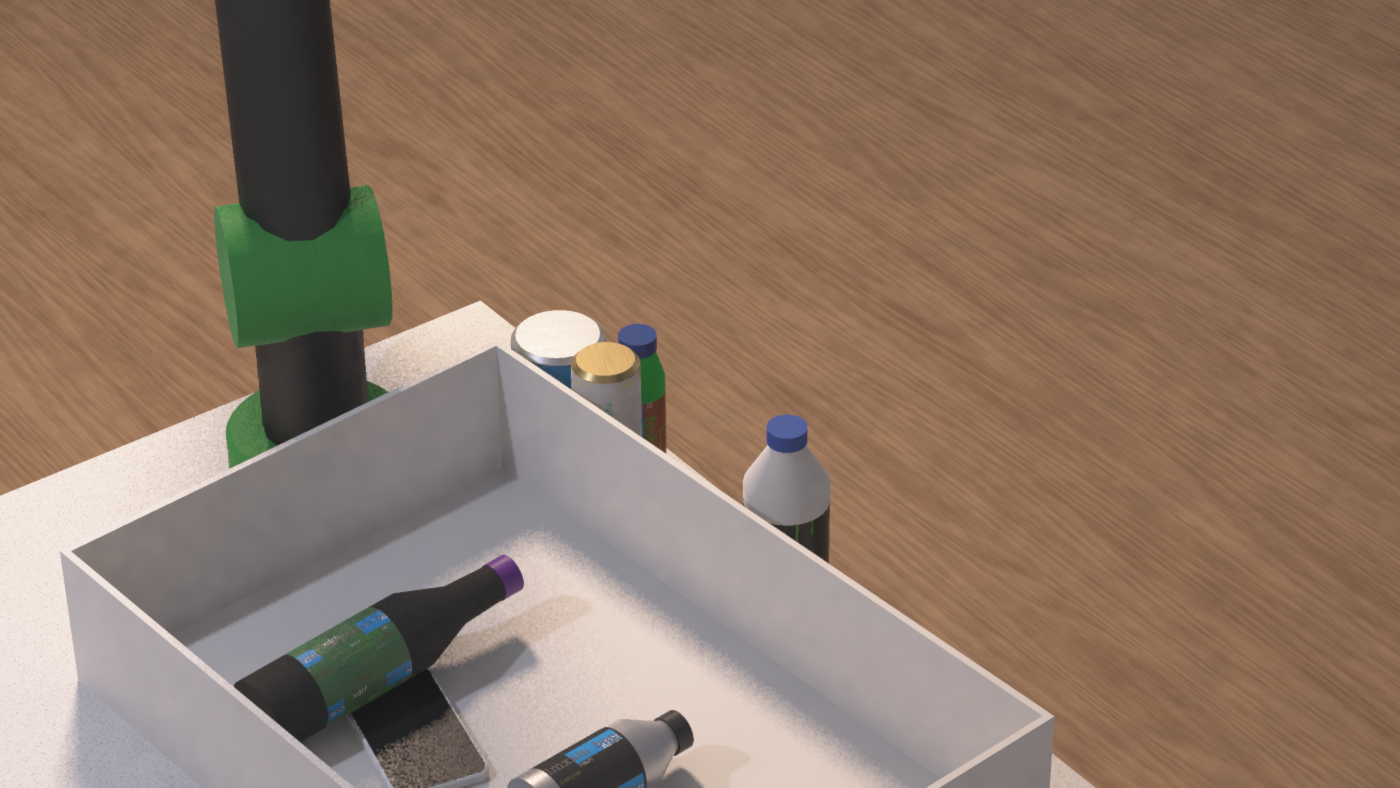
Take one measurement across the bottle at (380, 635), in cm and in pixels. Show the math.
Actual size ≈ 5.9 cm
Endpoints: (365, 609), (406, 680)
Apparent size = sqrt((406 - 365)^2 + (680 - 609)^2) = 82 px
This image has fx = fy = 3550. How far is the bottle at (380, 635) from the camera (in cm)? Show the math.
Depth = focal length * actual size / apparent size = 3550 * 5.9 / 82 = 255.4 cm
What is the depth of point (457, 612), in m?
2.58
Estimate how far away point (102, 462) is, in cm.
282.8
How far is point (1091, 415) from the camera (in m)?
4.39
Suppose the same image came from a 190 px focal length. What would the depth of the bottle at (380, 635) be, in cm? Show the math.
Depth = focal length * actual size / apparent size = 190 * 5.9 / 82 = 13.7 cm
